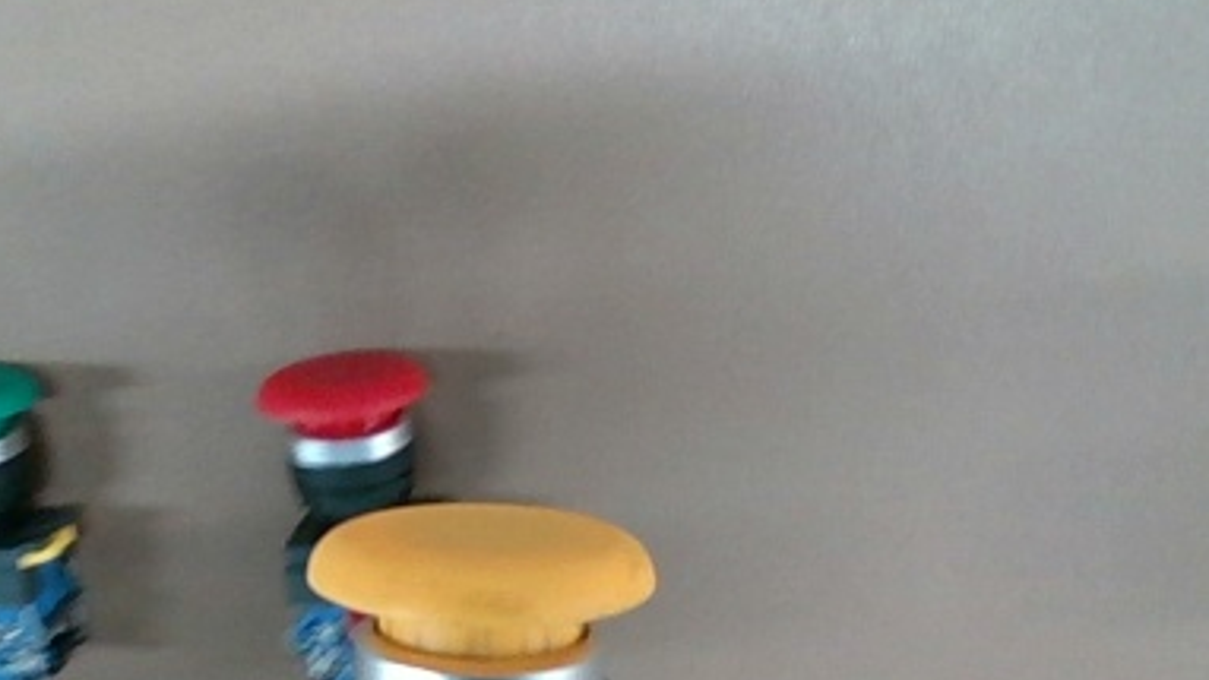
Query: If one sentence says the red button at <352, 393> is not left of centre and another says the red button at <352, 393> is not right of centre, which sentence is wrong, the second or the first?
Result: the first
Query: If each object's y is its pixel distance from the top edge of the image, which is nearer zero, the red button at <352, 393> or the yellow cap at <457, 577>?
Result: the red button
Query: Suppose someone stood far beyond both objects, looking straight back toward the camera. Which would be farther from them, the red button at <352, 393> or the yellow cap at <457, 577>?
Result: the yellow cap
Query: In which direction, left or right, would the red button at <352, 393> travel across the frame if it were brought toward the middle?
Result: right
